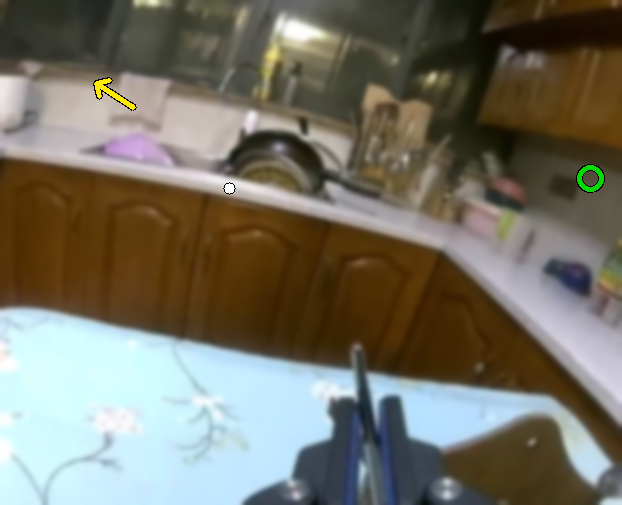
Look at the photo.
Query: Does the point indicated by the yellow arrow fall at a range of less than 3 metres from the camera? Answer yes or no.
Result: Yes
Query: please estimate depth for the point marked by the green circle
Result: The range from the camera to the point marked by the green circle is 1.39 metres.
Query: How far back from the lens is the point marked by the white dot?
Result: The point marked by the white dot sits 1.09 metres from the camera.
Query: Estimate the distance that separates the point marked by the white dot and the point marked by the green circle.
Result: The estimated distance from the point marked by the green circle to the point marked by the white dot is 1.36 metres.
